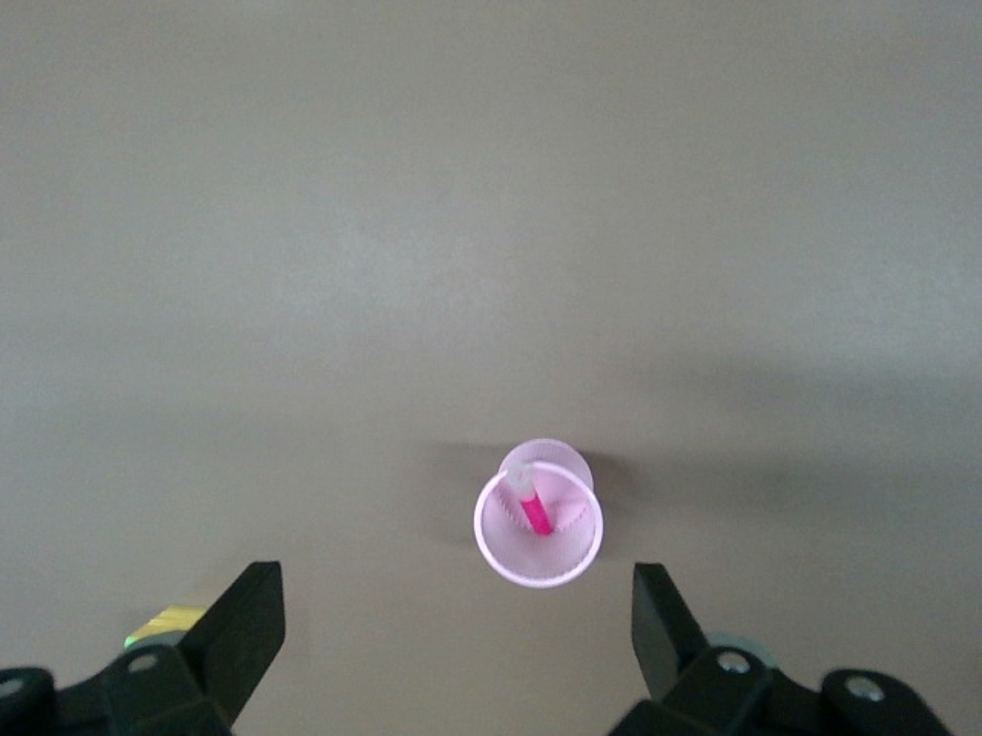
gripper-closest of the pink marker located at (519,476) and the pink cup located at (533,560): pink marker
